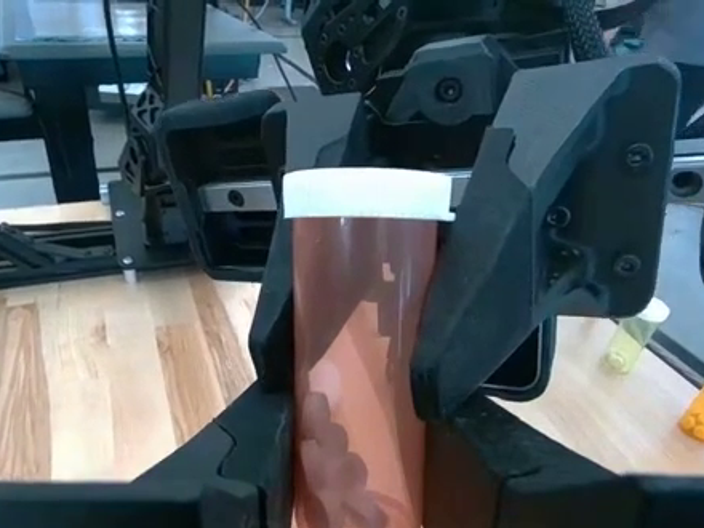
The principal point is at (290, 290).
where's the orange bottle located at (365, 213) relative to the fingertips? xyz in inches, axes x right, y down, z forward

(0.0, -1.2, -1.2)

